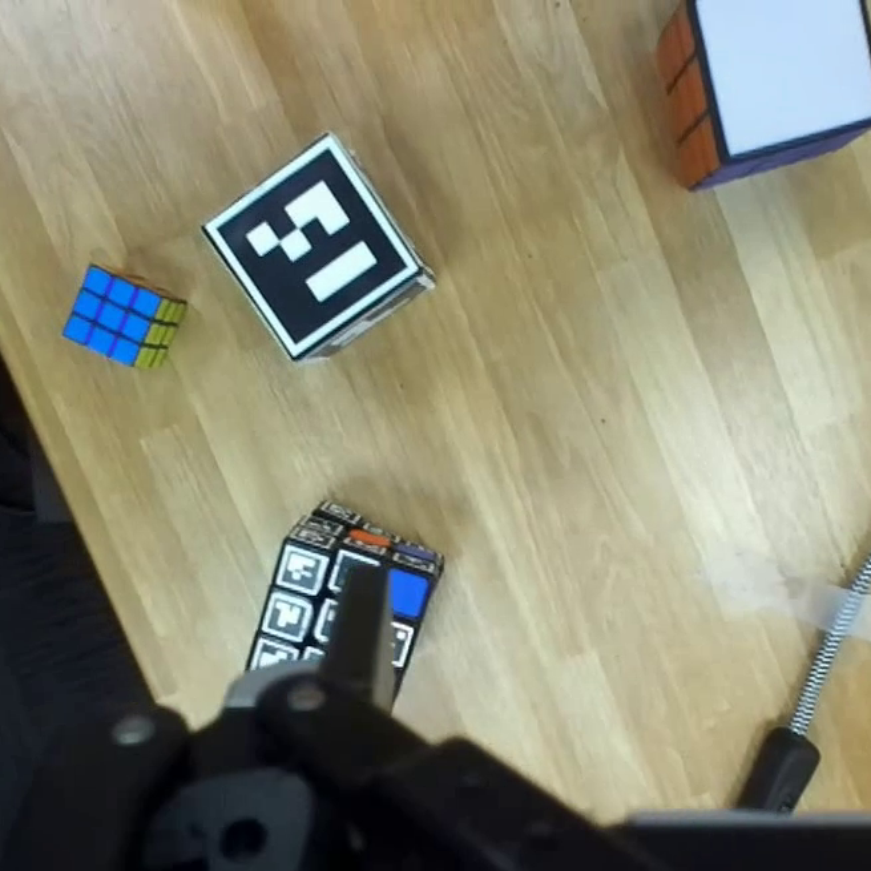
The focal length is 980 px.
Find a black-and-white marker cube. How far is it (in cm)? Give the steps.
Pixel: (315, 250)
Edges: (267, 179), (367, 328)
Span in the image = √((367 − 267)² + (328 − 179)²) = 179 px
Physical span ≈ 5.9 cm
Depth = focal length × physical span ÷ span in the image = 980 × 5.9 ÷ 179 = 32.3 cm
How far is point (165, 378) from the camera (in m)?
0.392
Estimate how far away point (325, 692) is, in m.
0.116
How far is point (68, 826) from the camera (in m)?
0.092
